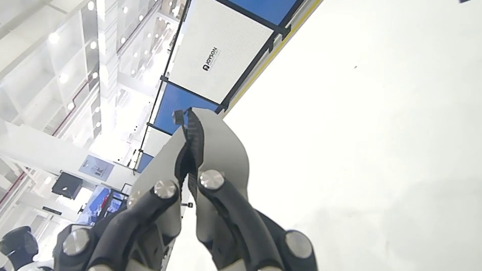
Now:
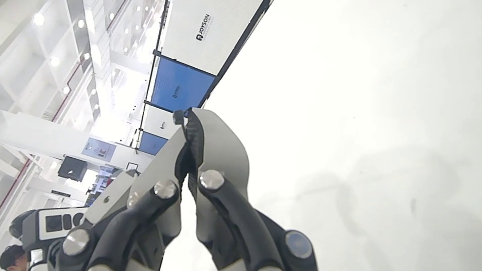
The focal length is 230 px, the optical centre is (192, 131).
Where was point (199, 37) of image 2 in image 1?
[205, 67]
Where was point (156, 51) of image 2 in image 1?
[163, 77]
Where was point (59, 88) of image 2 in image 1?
[64, 104]
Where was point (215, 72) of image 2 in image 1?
[218, 101]
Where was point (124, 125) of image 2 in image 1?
[123, 145]
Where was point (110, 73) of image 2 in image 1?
[115, 93]
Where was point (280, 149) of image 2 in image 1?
[286, 187]
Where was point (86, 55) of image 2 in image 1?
[94, 74]
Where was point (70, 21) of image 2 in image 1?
[83, 42]
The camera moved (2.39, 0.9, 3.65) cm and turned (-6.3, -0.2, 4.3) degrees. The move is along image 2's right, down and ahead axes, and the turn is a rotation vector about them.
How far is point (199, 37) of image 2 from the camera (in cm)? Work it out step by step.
Match in image 1: (205, 67)
Lens distortion: small
Corrected for the turn = (205, 67) rotated by (6.3, 0.2, -4.3) degrees = (200, 38)
Shift in x = 200 − 199 = 1 px, too small to triangulate
Depth ≈ 284.1 cm
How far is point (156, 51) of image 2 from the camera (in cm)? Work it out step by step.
Match in image 1: (163, 77)
Lens distortion: small
Corrected for the turn = (163, 77) rotated by (6.3, 0.2, -4.3) degrees = (158, 52)
Shift in x = 158 − 156 = 2 px, too small to triangulate
Depth ≈ 322.8 cm
